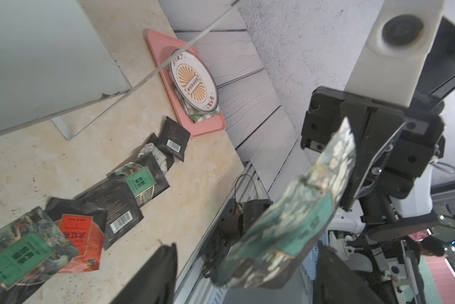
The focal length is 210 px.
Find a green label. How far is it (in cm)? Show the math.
Pixel: (9, 265)
Edge pixels: (9, 246), (29, 271)
Span in the image = sqrt((29 - 9)^2 + (271 - 246)^2) = 32 px
True span ≈ 3.5 cm
Depth = focal length * true span / span in the image = 210 * 3.5 / 32 = 23.0 cm
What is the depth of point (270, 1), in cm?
65.0
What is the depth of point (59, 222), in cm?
29.0
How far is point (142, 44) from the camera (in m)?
0.55
